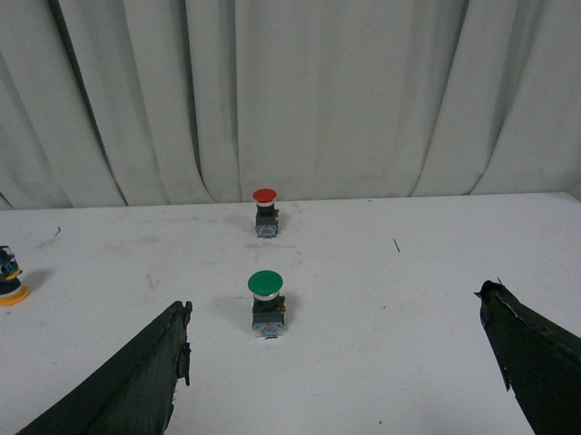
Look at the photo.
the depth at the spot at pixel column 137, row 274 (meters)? 0.529 meters
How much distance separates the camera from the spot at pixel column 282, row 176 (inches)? 26.3 inches
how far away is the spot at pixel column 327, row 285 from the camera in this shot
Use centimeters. 49.6 centimeters
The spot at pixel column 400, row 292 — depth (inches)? 19.0 inches
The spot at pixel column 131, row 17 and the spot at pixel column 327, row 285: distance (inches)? 18.1 inches
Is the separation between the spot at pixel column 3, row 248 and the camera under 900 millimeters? Yes
